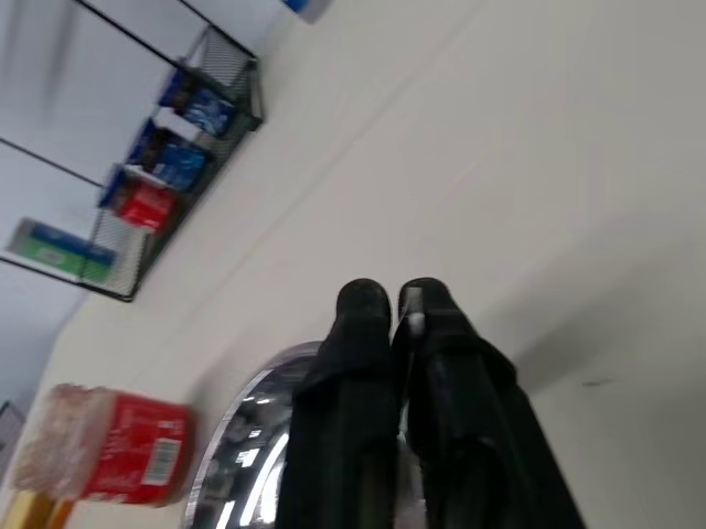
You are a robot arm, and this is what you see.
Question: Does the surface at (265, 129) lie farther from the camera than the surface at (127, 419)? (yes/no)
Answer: yes

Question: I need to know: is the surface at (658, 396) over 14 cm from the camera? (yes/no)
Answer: no

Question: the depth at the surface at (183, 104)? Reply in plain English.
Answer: 45.4 cm, roughly.

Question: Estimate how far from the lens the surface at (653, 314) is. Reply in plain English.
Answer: 10.8 cm.

